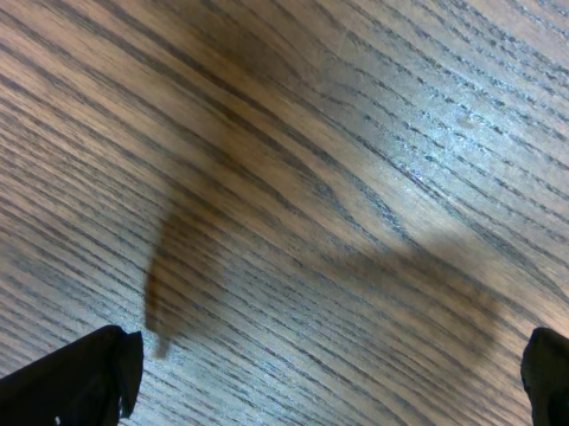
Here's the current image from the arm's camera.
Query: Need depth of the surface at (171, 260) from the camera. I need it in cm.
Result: 10.6cm
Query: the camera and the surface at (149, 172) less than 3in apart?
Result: nope
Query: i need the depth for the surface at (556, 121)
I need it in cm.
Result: 9.0cm
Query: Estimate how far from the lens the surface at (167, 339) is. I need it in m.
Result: 0.111m
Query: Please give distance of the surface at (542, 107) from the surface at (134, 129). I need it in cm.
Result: 10.1cm
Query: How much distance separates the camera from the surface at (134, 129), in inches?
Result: 3.9in
